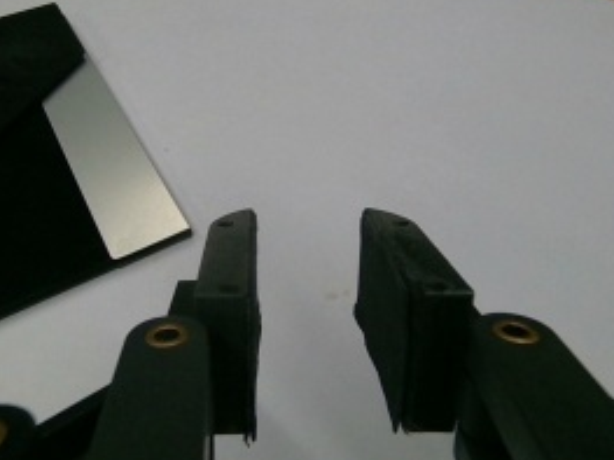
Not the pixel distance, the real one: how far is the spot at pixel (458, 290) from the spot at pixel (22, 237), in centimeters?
Roughly 15 cm.
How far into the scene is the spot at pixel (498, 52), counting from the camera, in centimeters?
Close to 26 cm.
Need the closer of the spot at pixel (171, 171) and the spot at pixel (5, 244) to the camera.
Pretty sure it's the spot at pixel (5, 244).
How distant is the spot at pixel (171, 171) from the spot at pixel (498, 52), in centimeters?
Around 17 cm.
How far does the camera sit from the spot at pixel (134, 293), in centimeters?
I'd estimate 16 cm.
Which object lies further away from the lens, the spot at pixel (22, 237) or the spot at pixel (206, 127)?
My answer is the spot at pixel (206, 127).
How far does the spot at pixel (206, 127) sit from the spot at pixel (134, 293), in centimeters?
Straight line: 8 cm.
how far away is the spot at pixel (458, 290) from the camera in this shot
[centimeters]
Roughly 7 cm.
